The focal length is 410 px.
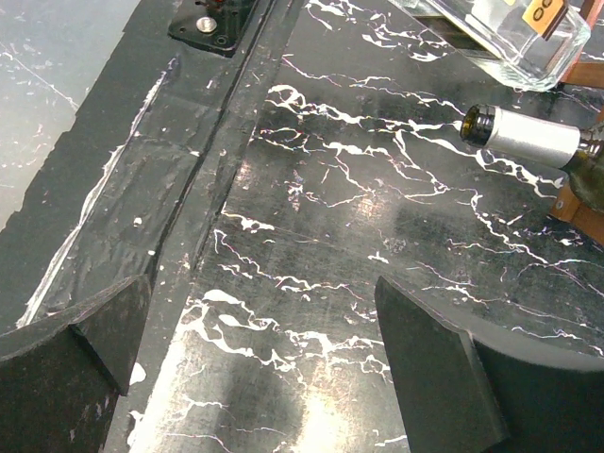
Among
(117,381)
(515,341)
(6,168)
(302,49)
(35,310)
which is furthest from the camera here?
(302,49)

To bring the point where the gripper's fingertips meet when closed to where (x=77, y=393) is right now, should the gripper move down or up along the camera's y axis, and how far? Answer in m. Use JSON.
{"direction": "down", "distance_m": 0.018}

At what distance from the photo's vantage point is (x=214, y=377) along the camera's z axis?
28.2 cm

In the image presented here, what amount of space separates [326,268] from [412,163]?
0.129m

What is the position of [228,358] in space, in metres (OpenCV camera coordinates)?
(-0.053, 0.094, 0.288)

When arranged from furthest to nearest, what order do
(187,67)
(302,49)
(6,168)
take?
(302,49) → (187,67) → (6,168)

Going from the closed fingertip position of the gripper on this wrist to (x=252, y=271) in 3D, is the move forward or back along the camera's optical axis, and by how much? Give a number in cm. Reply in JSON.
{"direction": "forward", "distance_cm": 16.7}

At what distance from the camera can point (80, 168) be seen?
0.328m

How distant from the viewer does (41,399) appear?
0.075 meters

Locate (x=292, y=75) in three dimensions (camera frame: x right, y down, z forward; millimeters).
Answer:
(-10, -145, 396)

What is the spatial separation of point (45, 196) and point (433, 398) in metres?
0.327

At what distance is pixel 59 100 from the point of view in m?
0.350

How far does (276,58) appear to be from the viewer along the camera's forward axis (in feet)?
1.331

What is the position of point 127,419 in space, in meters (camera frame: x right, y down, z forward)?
(-0.119, 0.131, 0.266)

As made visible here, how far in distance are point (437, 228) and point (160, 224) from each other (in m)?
0.229

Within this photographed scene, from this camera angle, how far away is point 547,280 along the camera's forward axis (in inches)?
13.66

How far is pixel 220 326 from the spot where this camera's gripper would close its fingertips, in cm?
16.4

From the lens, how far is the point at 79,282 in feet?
0.967

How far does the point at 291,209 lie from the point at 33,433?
27.7cm

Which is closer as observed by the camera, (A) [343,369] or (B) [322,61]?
(A) [343,369]

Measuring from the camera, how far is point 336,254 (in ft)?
1.085

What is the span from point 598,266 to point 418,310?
329 millimetres

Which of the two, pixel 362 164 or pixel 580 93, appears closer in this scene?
pixel 362 164

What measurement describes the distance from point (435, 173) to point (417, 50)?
14.4 cm

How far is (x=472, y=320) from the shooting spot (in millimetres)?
101

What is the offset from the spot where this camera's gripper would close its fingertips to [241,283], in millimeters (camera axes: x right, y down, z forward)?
(-32, 23, 162)
